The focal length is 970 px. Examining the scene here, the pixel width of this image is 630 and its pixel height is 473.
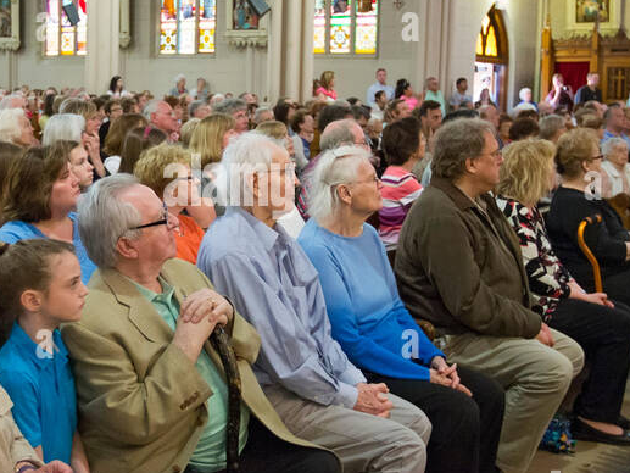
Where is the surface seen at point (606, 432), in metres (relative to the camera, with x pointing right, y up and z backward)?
(1.37, -0.93, -4.76)

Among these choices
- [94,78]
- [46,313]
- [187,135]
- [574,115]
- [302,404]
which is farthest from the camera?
[94,78]

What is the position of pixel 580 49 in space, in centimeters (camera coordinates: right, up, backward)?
(481, 341, -1831)

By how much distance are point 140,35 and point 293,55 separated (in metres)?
7.42

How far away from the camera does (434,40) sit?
52.5 feet

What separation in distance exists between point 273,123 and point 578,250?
180cm

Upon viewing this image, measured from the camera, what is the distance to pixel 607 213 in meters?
5.38

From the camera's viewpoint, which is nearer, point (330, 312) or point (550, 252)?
point (330, 312)

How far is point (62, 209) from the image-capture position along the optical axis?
10.5 ft

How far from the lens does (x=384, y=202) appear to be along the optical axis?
499cm

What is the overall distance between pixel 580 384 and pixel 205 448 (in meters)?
2.71

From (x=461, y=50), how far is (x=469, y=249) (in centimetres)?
1292

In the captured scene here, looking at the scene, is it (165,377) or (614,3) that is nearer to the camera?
(165,377)

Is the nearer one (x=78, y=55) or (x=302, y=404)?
(x=302, y=404)

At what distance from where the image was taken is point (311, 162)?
595 centimetres

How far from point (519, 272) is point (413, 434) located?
1351 mm

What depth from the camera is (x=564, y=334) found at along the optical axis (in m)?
4.72

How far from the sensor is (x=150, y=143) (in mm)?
5067

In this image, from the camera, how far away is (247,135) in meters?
3.32

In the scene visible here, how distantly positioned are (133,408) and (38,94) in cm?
1259

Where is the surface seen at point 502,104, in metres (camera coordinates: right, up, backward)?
(3.53, 2.51, -18.94)

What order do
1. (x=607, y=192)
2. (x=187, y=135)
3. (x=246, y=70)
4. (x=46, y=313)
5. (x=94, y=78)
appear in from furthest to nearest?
(x=246, y=70) > (x=94, y=78) > (x=607, y=192) > (x=187, y=135) > (x=46, y=313)

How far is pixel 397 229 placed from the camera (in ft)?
16.7
